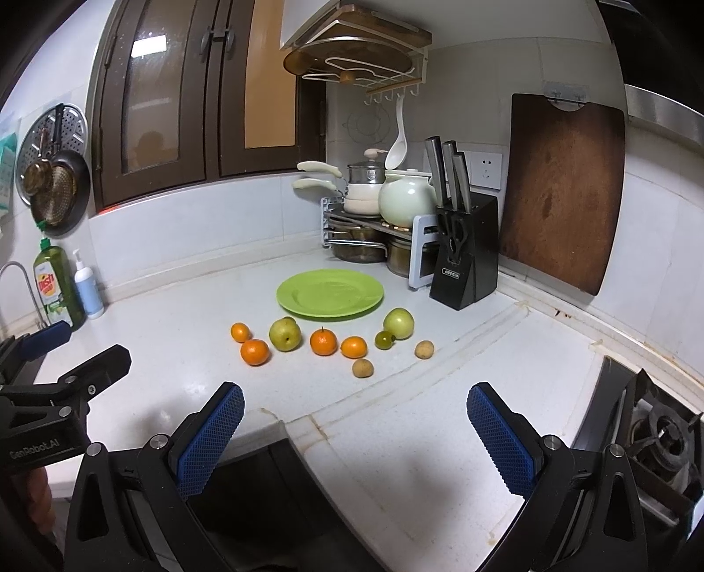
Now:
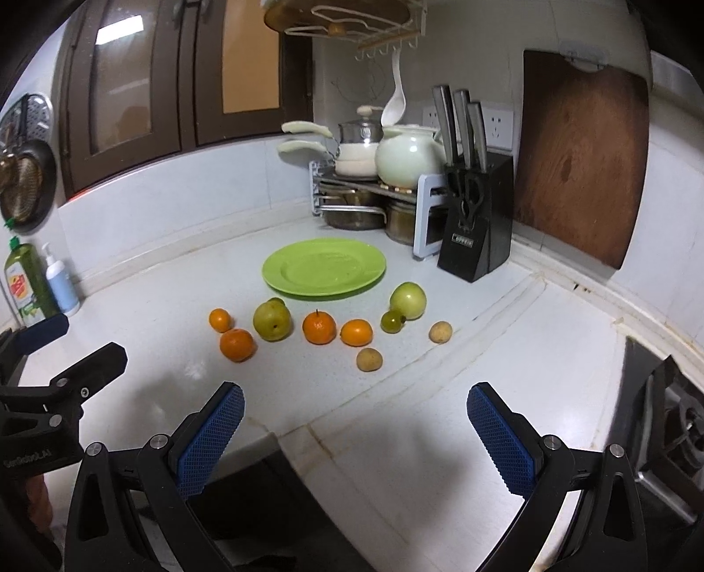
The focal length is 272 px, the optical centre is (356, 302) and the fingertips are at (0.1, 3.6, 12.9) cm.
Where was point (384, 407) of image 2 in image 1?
[371, 405]
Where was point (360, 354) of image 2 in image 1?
[355, 364]
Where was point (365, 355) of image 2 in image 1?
[359, 364]
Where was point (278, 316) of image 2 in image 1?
[290, 331]
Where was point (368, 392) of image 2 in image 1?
[359, 393]
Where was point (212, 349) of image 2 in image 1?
[233, 356]
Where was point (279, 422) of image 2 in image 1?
[286, 412]
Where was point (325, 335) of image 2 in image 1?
[328, 348]
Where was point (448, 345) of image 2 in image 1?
[430, 360]
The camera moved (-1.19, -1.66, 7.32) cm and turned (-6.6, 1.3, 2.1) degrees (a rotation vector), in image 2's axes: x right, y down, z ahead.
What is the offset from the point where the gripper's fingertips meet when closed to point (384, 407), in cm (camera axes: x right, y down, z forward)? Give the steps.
Match in image 1: (371, 405)
Lens distortion: small
With the camera's turn undone = (371, 405) rotated by (6.6, -1.3, -2.1) degrees = (367, 370)
Shift in y = 370 - 407 = -37 px
Pixels from centre = 370 - 302 = 68 px
Depth = (focal length * move down - pixels from centre * move ahead) / shift = (272 * (-1.66) - 68 * 7.32) / (-37) = (-451.52 - 497.76) / (-37) = -949.28 / (-37) = 25.7 cm
Right of the camera: about 2.8 cm
Down from the camera: about 10.5 cm
From the fingertips = (right, down, depth) - fingertips = (2.8, 10.5, 25.7) - (0.1, 3.6, 12.9) = (2.7, 6.9, 12.8) cm
Between the fingers? no
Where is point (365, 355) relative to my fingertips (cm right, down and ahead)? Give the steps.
Match in image 1: (359, 364)
Lens distortion: small
With the camera's turn undone = (359, 364) rotated by (6.6, -1.3, -2.1) degrees = (354, 332)
Shift in y = 332 - 355 = -23 px
Pixels from centre = 332 - 302 = 30 px
Depth = (focal length * move down - pixels from centre * move ahead) / shift = (272 * (-1.66) - 30 * 7.32) / (-23) = (-451.52 - 219.6) / (-23) = -671.12 / (-23) = 29.2 cm
Right of the camera = (x - centre x) * depth / focal length = (365 - 356) * 29.2 / 272 = 1.0 cm
Down from the camera = (y - centre y) * depth / focal length = (355 - 302) * 29.2 / 272 = 5.7 cm
From the fingertips = (right, down, depth) - fingertips = (1.0, 5.7, 29.2) - (0.1, 3.6, 12.9) = (0.9, 2.1, 16.3) cm
Between the fingers? no
